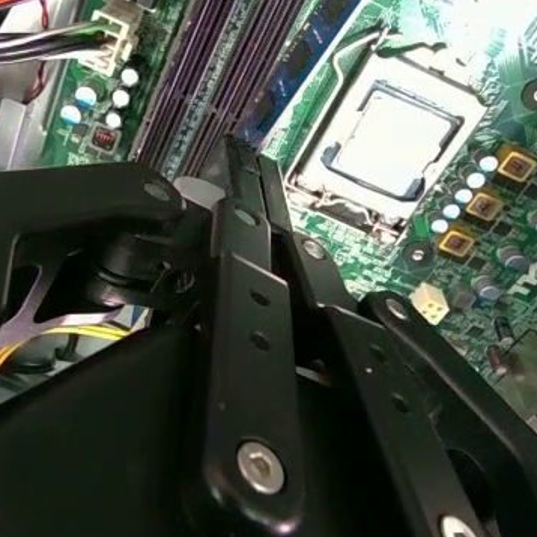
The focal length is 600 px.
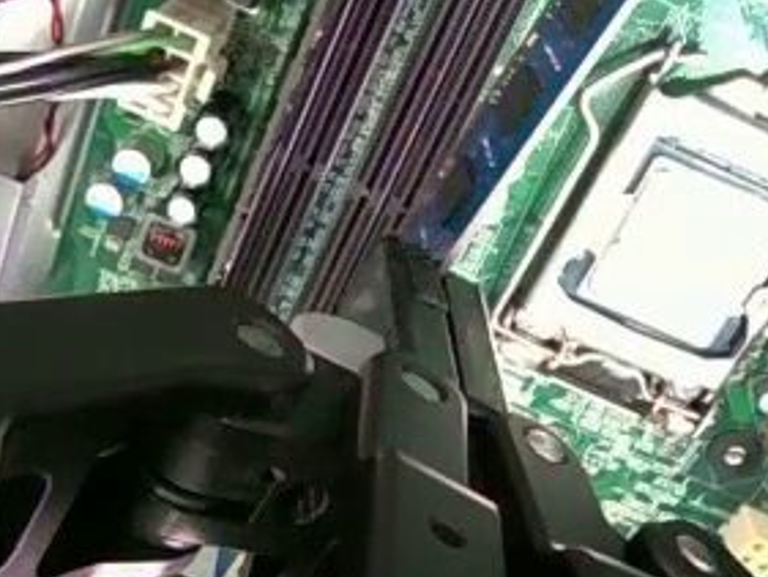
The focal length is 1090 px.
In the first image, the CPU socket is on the right.
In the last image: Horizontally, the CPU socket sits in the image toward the right.
